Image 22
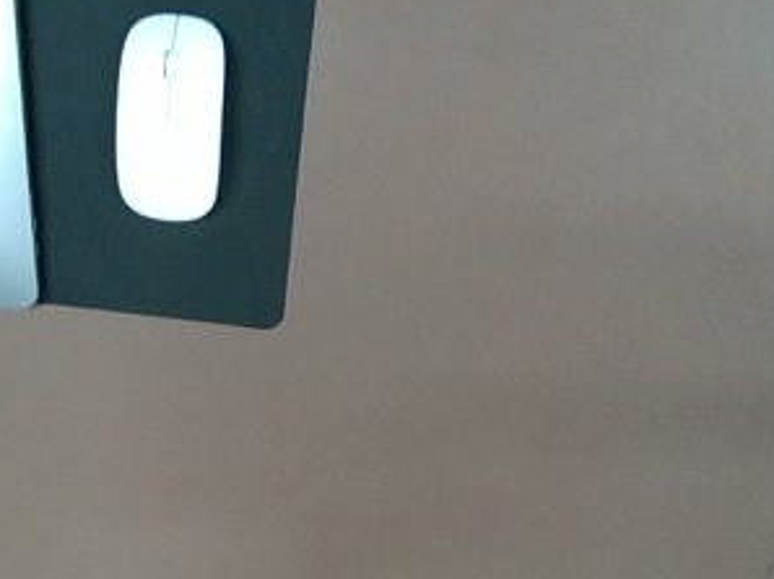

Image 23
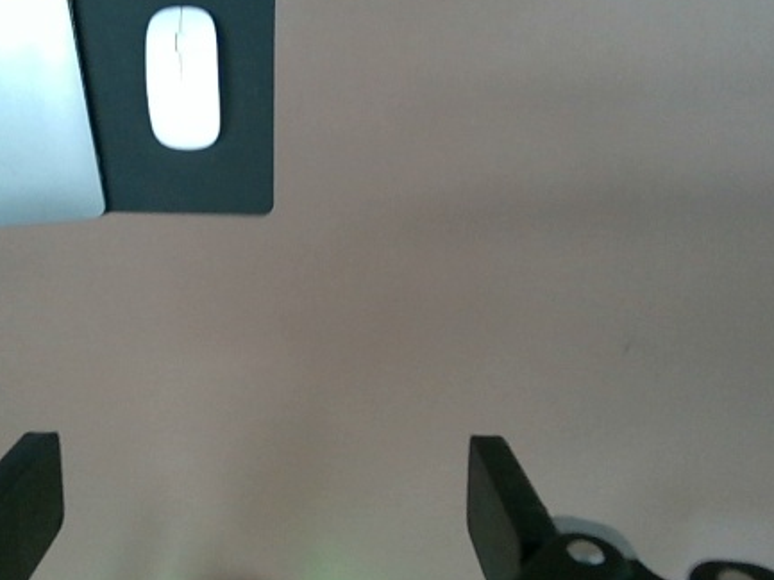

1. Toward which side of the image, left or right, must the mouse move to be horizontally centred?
right
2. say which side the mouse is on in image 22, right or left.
left
